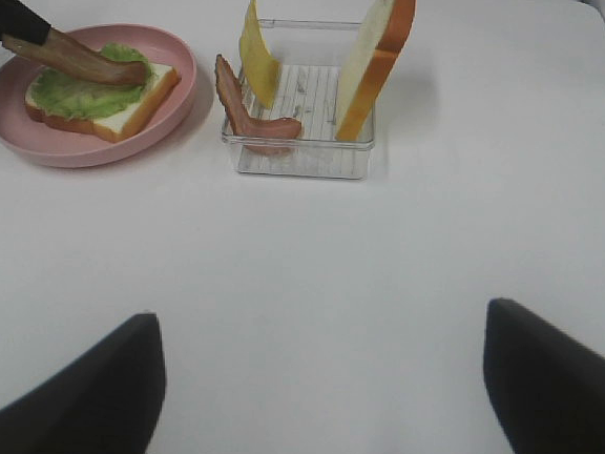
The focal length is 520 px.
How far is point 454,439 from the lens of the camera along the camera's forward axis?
0.336 m

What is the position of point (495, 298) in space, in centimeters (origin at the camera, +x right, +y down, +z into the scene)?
(14.5, 5.4, 39.5)

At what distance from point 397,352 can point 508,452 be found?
0.294 feet

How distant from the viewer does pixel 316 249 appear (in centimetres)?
43.0

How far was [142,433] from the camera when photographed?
0.354ft

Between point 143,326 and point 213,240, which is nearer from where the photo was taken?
point 143,326

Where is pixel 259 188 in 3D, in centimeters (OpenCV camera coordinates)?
(-3.8, -3.5, 47.2)

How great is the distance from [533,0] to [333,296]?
0.501 meters

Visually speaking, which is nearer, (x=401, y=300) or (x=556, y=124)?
(x=401, y=300)

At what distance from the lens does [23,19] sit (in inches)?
17.57

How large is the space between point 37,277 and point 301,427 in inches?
9.37

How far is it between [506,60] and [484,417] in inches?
15.94

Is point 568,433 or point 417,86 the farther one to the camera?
point 417,86

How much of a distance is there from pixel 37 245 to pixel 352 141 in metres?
0.274

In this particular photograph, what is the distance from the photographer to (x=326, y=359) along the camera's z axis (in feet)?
1.218

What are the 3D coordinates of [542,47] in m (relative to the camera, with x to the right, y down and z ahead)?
(0.275, -0.205, 0.592)

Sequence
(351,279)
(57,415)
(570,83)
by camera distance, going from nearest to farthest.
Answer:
(57,415) → (351,279) → (570,83)

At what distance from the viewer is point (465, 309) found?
392 mm

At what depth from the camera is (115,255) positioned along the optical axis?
43.2cm

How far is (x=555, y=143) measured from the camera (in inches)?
19.57

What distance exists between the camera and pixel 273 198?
1.526 feet

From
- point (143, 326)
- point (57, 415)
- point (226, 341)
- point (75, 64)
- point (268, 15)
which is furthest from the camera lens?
point (268, 15)

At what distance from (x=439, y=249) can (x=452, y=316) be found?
2.38 inches
